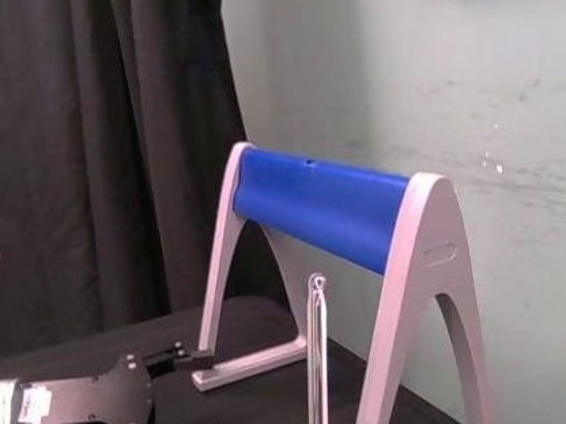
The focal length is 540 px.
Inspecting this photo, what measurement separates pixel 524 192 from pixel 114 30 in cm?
77.6

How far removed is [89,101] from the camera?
3.396ft

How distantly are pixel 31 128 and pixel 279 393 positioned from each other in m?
0.827

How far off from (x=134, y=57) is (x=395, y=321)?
0.782m

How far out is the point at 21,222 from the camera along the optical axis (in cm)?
116.5

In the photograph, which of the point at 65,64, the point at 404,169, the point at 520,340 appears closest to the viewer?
the point at 520,340

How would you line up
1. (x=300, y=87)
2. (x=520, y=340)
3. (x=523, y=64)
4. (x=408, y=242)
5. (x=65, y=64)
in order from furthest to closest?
(x=300, y=87)
(x=65, y=64)
(x=520, y=340)
(x=523, y=64)
(x=408, y=242)

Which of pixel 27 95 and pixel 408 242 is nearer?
pixel 408 242

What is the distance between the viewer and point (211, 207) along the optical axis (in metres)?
1.050

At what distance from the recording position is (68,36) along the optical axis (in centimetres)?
106.6

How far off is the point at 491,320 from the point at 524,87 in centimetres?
34.2

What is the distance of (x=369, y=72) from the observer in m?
0.969

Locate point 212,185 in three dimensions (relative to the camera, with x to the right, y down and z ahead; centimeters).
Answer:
(-13.8, -5.1, 106.9)

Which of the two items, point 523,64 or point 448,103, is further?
point 448,103

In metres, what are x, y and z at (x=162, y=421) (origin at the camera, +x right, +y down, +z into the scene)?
(-0.129, 0.226, 0.557)

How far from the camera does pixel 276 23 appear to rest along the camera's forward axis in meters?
1.217

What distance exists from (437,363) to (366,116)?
46.9 cm

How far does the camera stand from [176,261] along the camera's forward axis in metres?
0.975

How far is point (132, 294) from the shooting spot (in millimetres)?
1097

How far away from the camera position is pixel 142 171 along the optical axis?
1080 mm

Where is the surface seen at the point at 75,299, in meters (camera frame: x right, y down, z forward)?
(-0.449, 0.191, 1.146)

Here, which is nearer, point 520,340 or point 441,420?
point 441,420

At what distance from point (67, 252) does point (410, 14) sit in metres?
0.813
